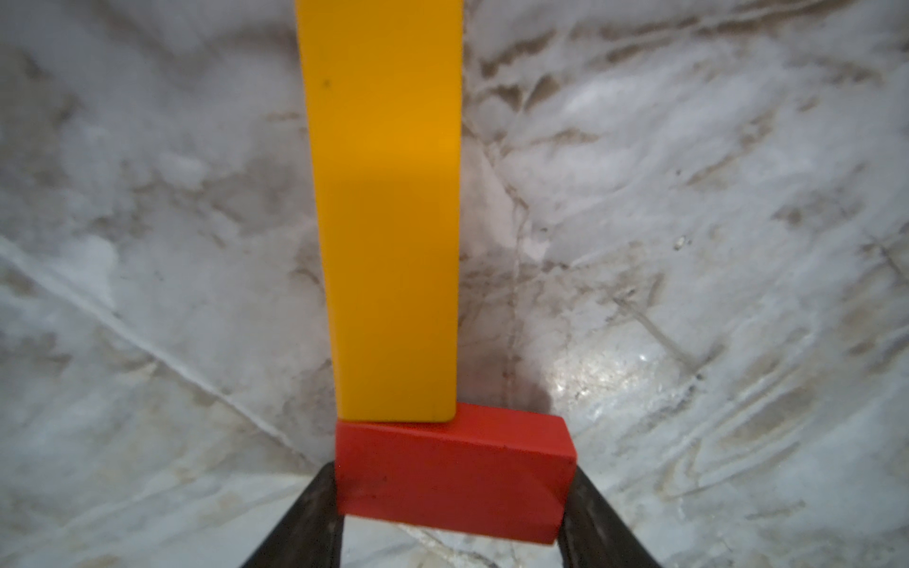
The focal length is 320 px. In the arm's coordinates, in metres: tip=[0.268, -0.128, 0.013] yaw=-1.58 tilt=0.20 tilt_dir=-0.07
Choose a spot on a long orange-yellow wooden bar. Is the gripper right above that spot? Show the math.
Long orange-yellow wooden bar: at (389, 211)
Where the gripper would land: (449, 476)
Offset right in the image ≈ -0.012 m
Offset up in the image ≈ 0.073 m
Image right, in the arm's axes = (cos(yaw), sin(yaw)) = (cos(-1.58), sin(-1.58)) = (-0.009, -1.000)
Image up, in the arm's axes = (-sin(yaw), cos(yaw)) = (1.000, -0.009)
Move = offset right × image right + offset up × image up = -0.012 × (-0.009, -1.000) + 0.073 × (1.000, -0.009) = (0.073, 0.011) m
Goal = tip + move = (0.268, -0.128) + (0.073, 0.011) = (0.341, -0.117) m
Length of the move = √(0.073² + 0.011²) = 0.074 m
Lined up (within 0.02 m)? 0.074 ≥ 0.02, so no
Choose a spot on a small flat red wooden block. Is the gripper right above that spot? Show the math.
Small flat red wooden block: at (458, 457)
Where the gripper would land: (449, 476)
Offset right in the image ≈ 0.003 m
Offset up in the image ≈ 0.016 m
Image right, in the arm's axes = (cos(yaw), sin(yaw)) = (cos(-1.58), sin(-1.58)) = (-0.009, -1.000)
Image up, in the arm's axes = (-sin(yaw), cos(yaw)) = (1.000, -0.009)
Move = offset right × image right + offset up × image up = 0.003 × (-0.009, -1.000) + 0.016 × (1.000, -0.009) = (0.016, -0.003) m
Goal = tip + move = (0.268, -0.128) + (0.016, -0.003) = (0.284, -0.131) m
Length of the move = √(0.016² + (-0.003)²) = 0.016 m
Lined up (within 0.02 m)? 0.016 < 0.02, so yes
